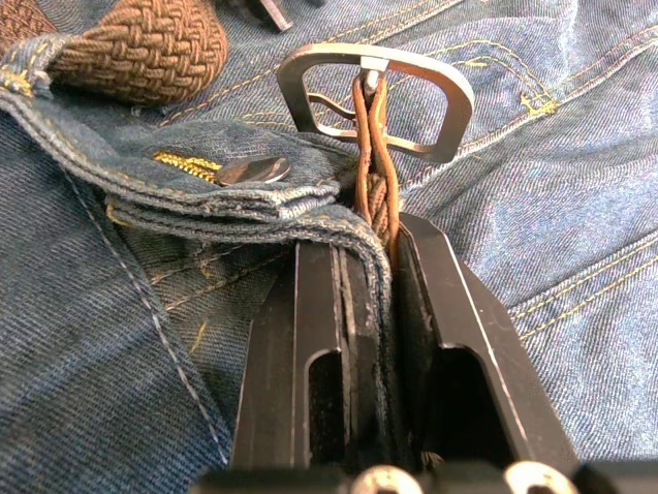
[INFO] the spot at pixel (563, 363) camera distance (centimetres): 9.4
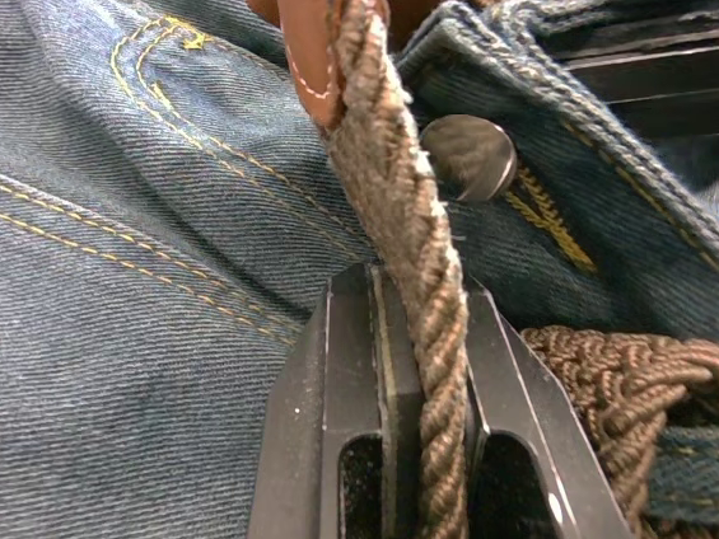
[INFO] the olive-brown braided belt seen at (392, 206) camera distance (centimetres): 6.1
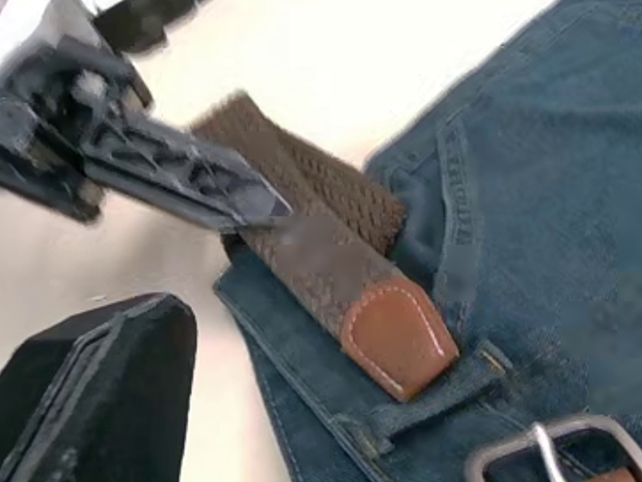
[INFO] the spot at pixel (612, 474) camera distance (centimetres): 15.1
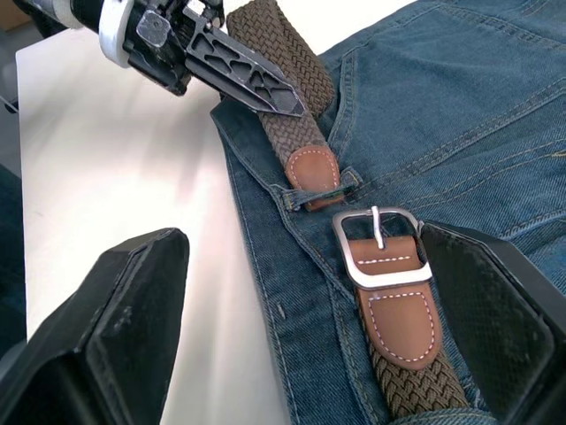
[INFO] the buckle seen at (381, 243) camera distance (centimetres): 15.8
